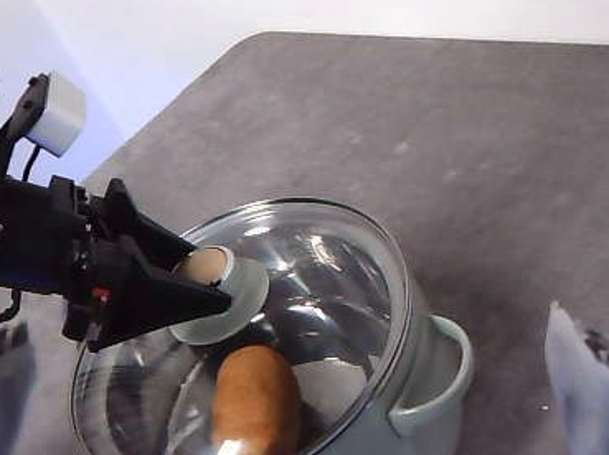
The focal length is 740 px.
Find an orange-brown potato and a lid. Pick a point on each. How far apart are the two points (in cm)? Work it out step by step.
Orange-brown potato: pixel (256, 394), depth ≈ 48.4 cm
Lid: pixel (179, 427), depth ≈ 56.2 cm
Gap in the image plane ≈ 7.7 cm
Depth gap = 56.2 - 48.4 = 7.8 cm
Straight-line distance = √(gap in the image plane² + depth gap²) = √(7.7² + 7.8²) = 11.0 cm
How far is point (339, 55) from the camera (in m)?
1.00
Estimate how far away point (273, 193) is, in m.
0.82
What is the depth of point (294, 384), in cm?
51.2
